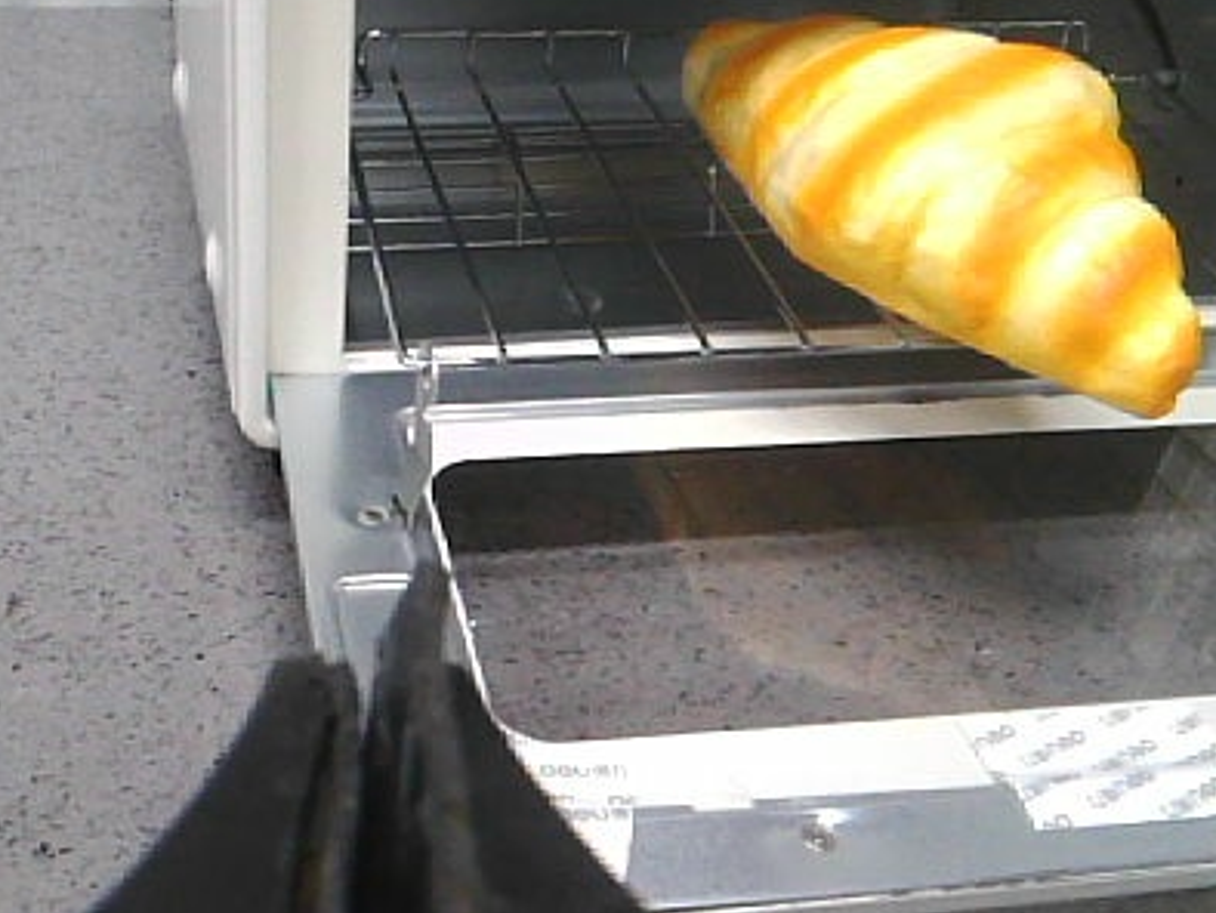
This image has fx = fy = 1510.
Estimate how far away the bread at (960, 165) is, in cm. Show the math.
Real size ≈ 6.7 cm
Opposite edges: (899, 313), (1012, 43)
Apparent size = √((1012 − 899)² + (313 − 43)²) = 293 px
Depth = focal length × real size / apparent size = 1510 × 6.7 / 293 = 34.5 cm
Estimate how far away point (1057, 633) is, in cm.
36.6
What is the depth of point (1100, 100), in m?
0.331
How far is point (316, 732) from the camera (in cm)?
10.6
